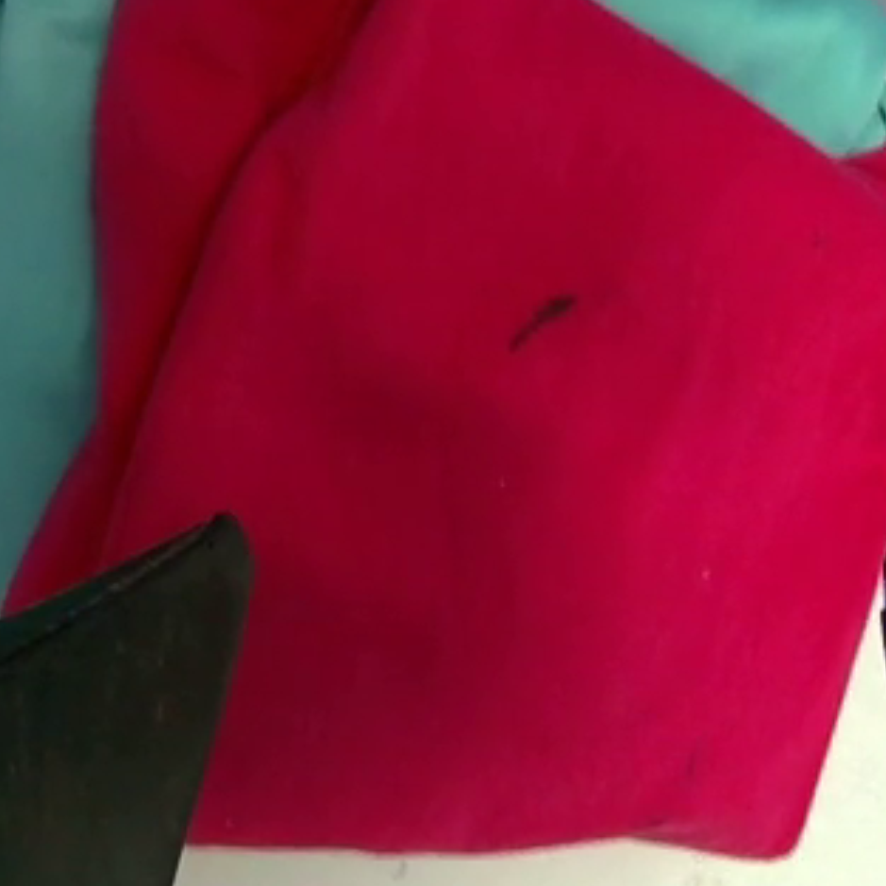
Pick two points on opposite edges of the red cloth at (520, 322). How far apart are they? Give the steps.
True size ≈ 18.7 cm
Endpoints: (409, 848), (588, 1)
Size in the image = √((588 − 409)² + (848 − 1)²) = 866 px
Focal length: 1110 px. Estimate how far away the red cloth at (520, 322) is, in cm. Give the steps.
Distance from the camera = focal length × true size ÷ size in the image = 1110 × 18.7 ÷ 866 = 24.0 cm
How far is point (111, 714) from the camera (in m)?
0.110
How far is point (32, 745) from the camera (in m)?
0.095
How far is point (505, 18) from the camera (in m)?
0.218
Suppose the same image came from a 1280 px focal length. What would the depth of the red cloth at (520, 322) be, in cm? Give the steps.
Distance from the camera = focal length × true size ÷ size in the image = 1280 × 18.7 ÷ 866 = 27.6 cm
